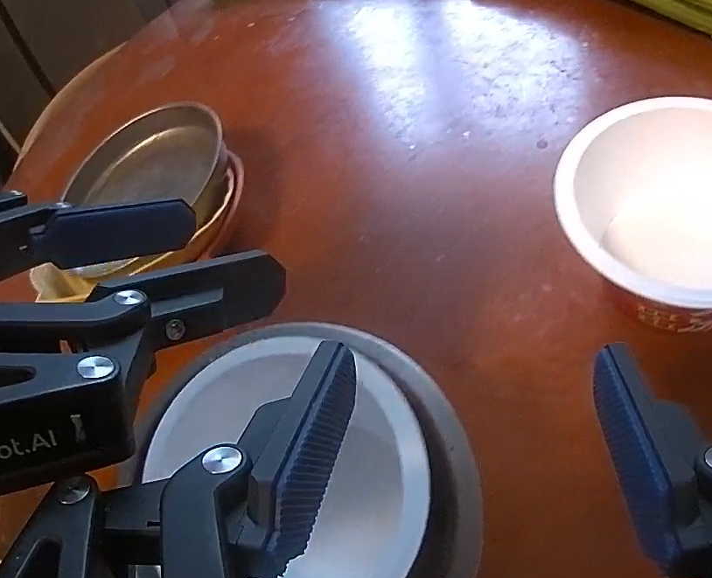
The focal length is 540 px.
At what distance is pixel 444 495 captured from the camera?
0.514 ft

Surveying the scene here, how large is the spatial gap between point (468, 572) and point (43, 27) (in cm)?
135.0

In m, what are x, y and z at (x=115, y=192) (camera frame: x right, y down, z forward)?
(-0.172, -0.060, 0.351)

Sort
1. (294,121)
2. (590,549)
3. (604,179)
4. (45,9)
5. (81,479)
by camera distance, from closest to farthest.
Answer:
(81,479)
(590,549)
(604,179)
(294,121)
(45,9)

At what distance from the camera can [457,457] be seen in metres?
0.16

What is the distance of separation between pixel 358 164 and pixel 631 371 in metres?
0.25

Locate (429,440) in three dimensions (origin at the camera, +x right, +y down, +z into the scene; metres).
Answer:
(0.022, 0.049, 0.169)

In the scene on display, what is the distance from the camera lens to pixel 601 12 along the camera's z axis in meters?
0.34

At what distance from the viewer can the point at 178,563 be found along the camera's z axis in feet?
0.21

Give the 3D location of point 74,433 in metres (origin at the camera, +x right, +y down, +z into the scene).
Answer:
(-0.051, 0.027, 0.085)

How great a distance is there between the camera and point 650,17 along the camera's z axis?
0.32 meters

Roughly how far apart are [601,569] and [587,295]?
0.390 ft

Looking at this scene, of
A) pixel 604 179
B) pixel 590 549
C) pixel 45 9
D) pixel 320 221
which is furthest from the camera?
pixel 45 9

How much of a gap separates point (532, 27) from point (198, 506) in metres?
0.39

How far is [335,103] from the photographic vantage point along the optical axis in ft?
1.22

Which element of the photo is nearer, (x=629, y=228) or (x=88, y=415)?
(x=88, y=415)

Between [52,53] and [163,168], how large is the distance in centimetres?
107.4

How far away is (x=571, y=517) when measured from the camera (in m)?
0.18

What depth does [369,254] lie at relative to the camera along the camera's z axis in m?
0.28

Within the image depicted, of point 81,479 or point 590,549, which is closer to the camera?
point 81,479

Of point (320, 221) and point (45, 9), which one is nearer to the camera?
point (320, 221)

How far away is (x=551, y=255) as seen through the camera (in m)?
0.24

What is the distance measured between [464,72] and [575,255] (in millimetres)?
175
